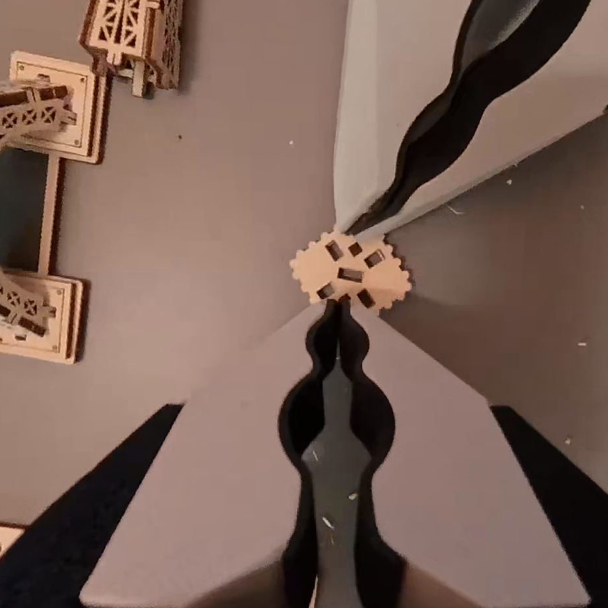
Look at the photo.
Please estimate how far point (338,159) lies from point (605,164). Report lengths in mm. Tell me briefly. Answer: Just about 82 millimeters.
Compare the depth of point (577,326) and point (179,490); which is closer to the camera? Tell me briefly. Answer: Going with point (179,490).
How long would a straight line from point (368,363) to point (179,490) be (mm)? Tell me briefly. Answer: Straight line: 46 millimeters.
